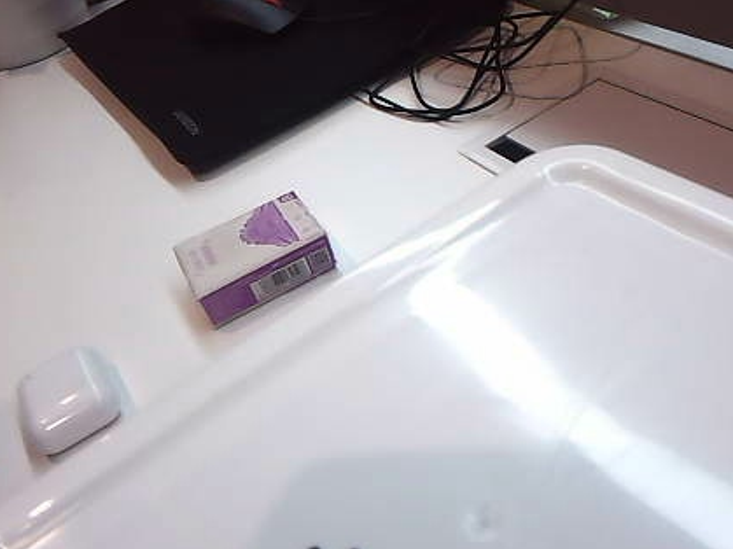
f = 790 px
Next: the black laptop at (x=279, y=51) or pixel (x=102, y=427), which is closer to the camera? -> pixel (x=102, y=427)
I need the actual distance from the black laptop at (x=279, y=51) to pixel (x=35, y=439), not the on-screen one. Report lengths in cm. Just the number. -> 34.8
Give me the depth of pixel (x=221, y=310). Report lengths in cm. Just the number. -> 41.6
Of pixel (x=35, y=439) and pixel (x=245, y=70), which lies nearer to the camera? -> pixel (x=35, y=439)
